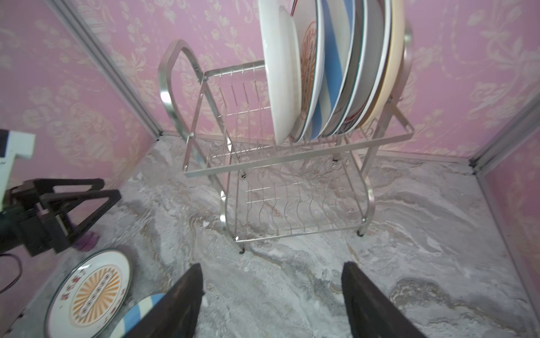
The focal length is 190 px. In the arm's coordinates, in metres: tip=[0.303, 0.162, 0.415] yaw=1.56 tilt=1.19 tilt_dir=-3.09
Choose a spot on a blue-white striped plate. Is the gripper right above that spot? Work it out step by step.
Blue-white striped plate: pixel (338, 14)
Where the gripper would land: (295, 324)
Offset right in the image: about 0.082 m
Offset up in the image: about 0.230 m
Image right, in the arm's axes = (cos(yaw), sin(yaw)) = (cos(1.56), sin(1.56)) = (0.011, 1.000)
Image up, in the arm's axes = (-sin(yaw), cos(yaw)) = (-1.000, 0.011)
Move = offset right * image right + offset up * image up = 0.082 * (0.011, 1.000) + 0.230 * (-1.000, 0.011) = (-0.229, 0.085) m
Target = tip + move = (0.303, 0.162) + (-0.229, 0.085) = (0.074, 0.247) m
Distance to move = sqrt((-0.229)^2 + 0.085^2) = 0.244 m
Lined up (within 0.02 m)? 0.244 >= 0.02, so no
